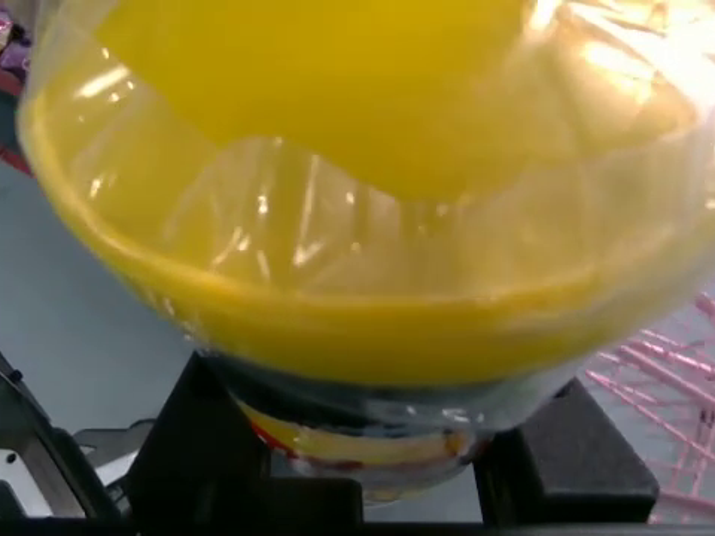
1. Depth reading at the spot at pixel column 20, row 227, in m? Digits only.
1.29
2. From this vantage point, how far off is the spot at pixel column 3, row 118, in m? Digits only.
1.36
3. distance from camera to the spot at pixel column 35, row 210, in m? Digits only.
1.30
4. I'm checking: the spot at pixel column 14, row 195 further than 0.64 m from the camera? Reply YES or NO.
YES
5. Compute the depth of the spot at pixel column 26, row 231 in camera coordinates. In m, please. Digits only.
1.28
